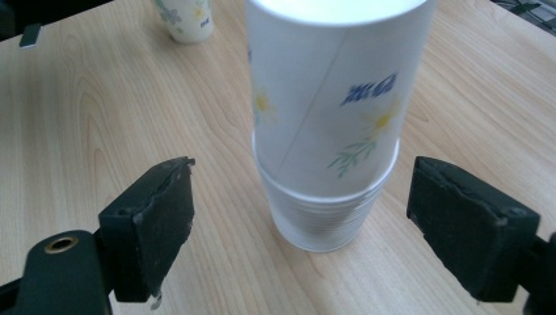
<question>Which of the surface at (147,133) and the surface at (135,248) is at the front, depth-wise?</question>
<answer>surface at (135,248)</answer>
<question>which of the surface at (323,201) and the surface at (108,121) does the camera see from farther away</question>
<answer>surface at (108,121)</answer>
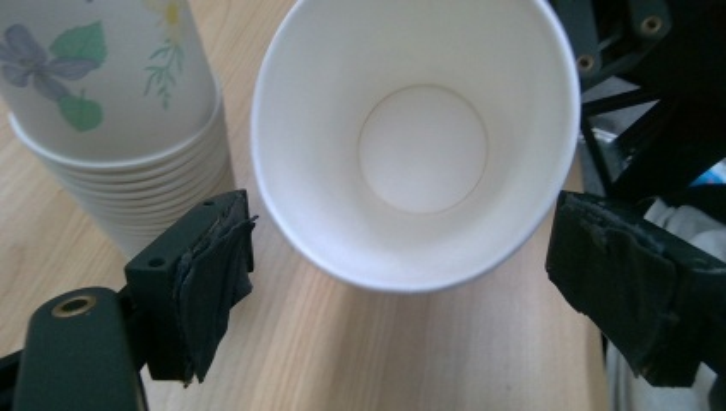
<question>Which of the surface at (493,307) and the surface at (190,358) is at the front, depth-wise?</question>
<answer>surface at (190,358)</answer>
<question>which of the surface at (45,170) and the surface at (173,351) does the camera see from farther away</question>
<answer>surface at (45,170)</answer>
